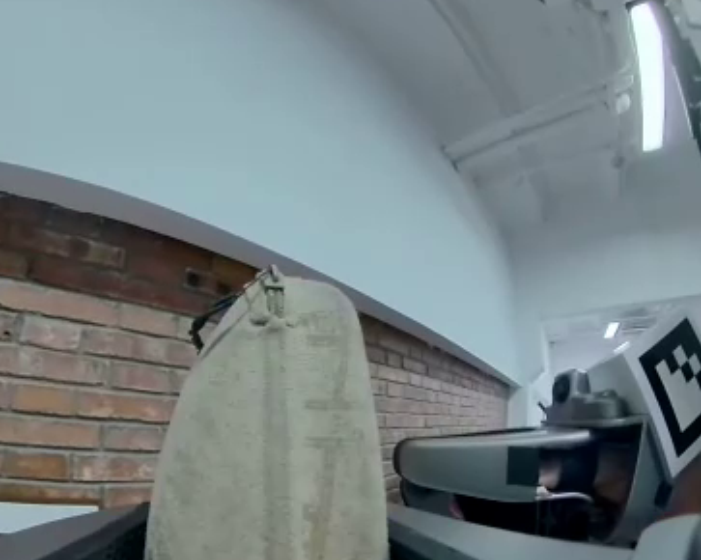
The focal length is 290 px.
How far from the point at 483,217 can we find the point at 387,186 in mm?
1727

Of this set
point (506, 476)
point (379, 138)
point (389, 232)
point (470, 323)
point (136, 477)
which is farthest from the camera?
point (470, 323)

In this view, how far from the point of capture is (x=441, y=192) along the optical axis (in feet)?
5.586

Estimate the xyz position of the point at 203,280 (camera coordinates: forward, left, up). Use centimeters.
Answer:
(59.8, 31.7, 1.0)

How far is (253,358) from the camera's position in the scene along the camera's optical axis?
8.7cm

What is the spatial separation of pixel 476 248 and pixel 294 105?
1.532 meters

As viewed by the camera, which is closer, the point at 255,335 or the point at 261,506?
the point at 261,506

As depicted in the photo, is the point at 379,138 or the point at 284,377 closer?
the point at 284,377

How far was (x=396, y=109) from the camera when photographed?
1581mm

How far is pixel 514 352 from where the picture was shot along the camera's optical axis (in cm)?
252.6

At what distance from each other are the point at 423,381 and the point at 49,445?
4.480 feet

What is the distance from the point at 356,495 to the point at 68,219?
25.41 inches

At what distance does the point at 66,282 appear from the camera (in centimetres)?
36.6

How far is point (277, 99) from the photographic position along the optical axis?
30.83 inches

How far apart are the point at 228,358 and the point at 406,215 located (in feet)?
3.866

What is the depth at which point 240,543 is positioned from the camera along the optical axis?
1.99 inches

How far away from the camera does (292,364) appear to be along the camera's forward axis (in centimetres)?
8.9

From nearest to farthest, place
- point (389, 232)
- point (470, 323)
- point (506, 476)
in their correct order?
1. point (506, 476)
2. point (389, 232)
3. point (470, 323)

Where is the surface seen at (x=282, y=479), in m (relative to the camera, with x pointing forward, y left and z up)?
(0.064, 0.015, -0.052)

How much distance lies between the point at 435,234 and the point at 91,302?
1.340m

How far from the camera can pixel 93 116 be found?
14.67 inches

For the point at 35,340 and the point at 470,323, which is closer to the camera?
the point at 35,340

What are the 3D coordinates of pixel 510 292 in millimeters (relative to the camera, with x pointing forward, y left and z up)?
(2847, -1512, -60)
